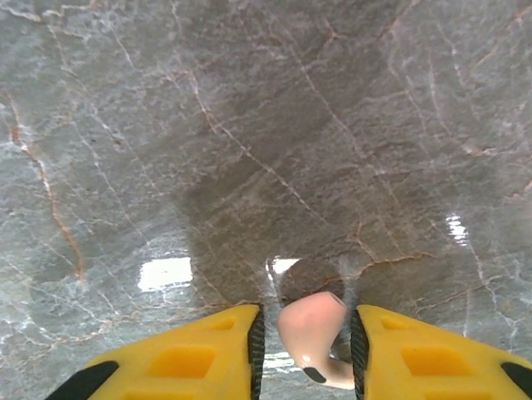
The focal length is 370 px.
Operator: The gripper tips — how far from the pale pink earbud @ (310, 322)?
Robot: ~0.7 centimeters
